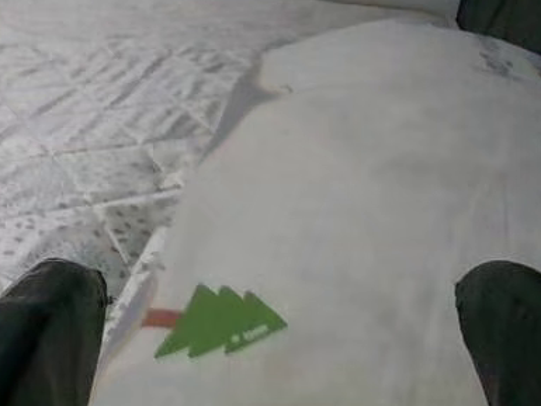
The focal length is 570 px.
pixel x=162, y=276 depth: 0.254m.
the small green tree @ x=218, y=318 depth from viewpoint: 0.215m.
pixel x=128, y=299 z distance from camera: 0.425m.
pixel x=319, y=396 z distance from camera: 0.180m.
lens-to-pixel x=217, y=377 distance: 0.192m.
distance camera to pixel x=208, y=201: 0.302m.
